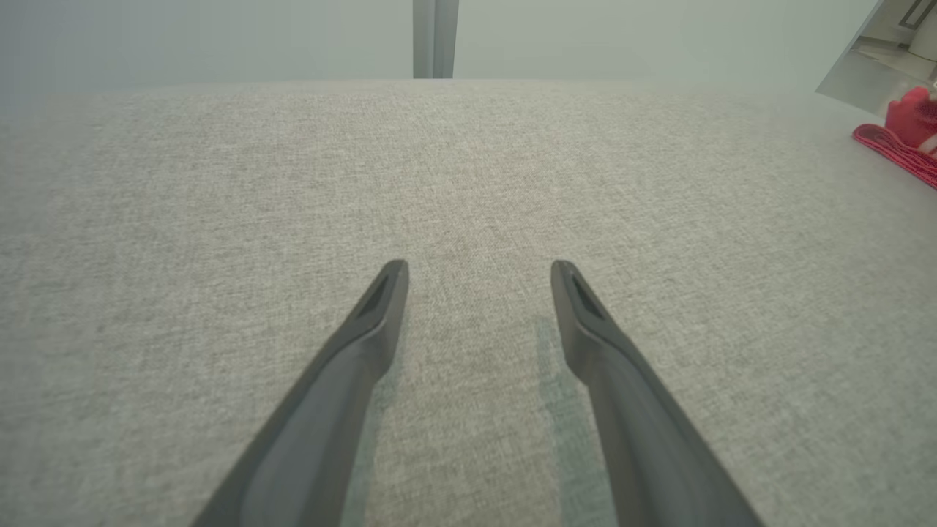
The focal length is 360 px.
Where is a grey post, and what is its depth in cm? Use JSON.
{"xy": [435, 37], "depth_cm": 52.2}
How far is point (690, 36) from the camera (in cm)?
64.3
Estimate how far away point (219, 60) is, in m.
0.44
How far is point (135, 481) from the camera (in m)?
0.07
